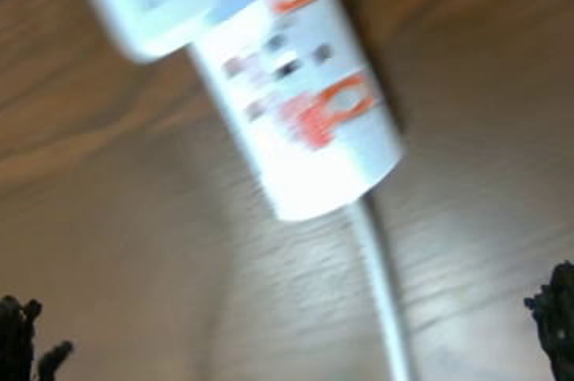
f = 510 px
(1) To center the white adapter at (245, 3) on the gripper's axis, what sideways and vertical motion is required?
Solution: Left: 0.9 cm, up: 3.7 cm.
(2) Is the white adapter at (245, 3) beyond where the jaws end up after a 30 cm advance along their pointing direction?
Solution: No.
